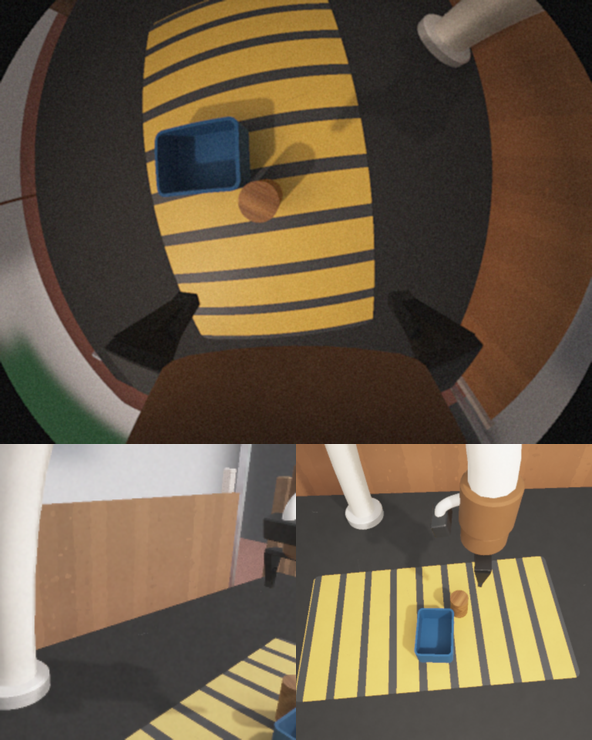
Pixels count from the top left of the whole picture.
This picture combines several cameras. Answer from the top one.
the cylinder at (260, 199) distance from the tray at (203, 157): 9.9 centimetres
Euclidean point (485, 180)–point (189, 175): 41.1 centimetres
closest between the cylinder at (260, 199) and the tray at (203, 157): the cylinder
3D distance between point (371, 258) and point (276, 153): 16.4 centimetres
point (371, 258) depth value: 23.3 centimetres
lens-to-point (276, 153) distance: 20.4 centimetres
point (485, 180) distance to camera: 21.0 centimetres
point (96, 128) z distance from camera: 18.4 centimetres
